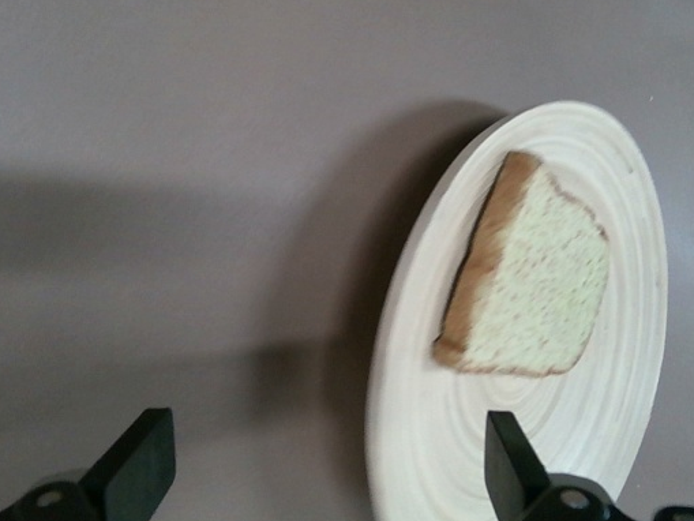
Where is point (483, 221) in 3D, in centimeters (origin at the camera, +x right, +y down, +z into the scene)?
(6.9, -2.0, 26.6)

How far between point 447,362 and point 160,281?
0.144 metres

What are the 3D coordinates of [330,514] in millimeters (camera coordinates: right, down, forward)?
(-8, 129, 271)

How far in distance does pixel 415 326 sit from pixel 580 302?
5.93 inches

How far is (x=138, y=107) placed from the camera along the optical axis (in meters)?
0.190

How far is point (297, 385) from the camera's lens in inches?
9.77

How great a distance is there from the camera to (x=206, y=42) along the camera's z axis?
20.2 cm

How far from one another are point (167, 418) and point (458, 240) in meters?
0.162

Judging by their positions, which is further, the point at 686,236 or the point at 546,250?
the point at 686,236

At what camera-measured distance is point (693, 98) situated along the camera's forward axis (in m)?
0.510

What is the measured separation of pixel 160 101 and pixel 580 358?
11.85 inches

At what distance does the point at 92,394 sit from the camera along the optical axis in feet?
0.630

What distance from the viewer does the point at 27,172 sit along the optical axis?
0.171m

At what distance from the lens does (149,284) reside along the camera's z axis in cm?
20.0

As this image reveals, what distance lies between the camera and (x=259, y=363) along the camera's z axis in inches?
9.20

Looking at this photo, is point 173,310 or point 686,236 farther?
point 686,236

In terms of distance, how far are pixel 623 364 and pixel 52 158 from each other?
0.401m

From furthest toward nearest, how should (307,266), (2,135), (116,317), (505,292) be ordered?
(505,292) → (307,266) → (116,317) → (2,135)

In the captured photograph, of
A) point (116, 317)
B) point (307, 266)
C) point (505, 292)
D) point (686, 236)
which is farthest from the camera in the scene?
point (686, 236)

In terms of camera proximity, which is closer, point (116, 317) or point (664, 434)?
point (116, 317)

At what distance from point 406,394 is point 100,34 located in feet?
0.637

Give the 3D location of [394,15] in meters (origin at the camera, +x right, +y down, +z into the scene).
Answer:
(0.024, -0.122, 0.259)

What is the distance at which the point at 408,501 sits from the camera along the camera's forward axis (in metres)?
0.258
